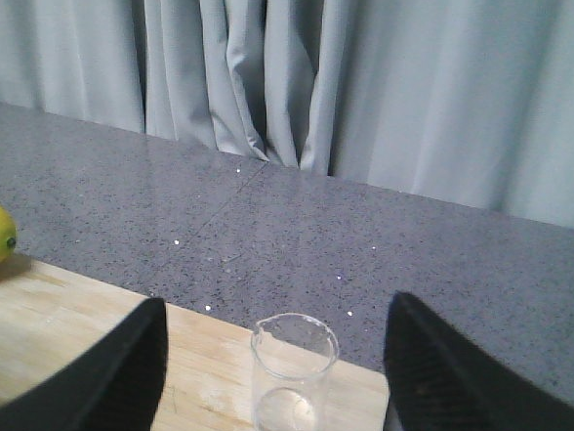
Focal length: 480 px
> Depth reading at pixel column 255, row 187 in centimetres? Round it. Leave out the unit.
60
> Compute the norm of the vector from pixel column 287, row 304 to pixel column 345, row 329. I need it in centimetres. Round it. Leave out the unit.
5
> Tell me: pixel column 287, row 304 or pixel column 524, row 37, which is nearer the camera?
pixel column 287, row 304
> From where the camera sits, does pixel column 570, row 207 lie nearer than pixel column 260, row 396? (Y/N)
N
> Pixel column 524, row 37 to pixel column 570, row 207, how far in centimetres? Round it. Leave out the unit.
20
> In this picture, how far from the camera is pixel column 345, row 329 in centimetres? Round it. Leave out the unit.
39
> Work out how far pixel column 255, row 187 is from pixel column 260, row 396. I need it in centimetres. Round it. Leave out the unit.
36
> Estimate how far from the lens pixel column 501, row 93 is. I need it in centimetres. Round it. Leave out the unit.
53
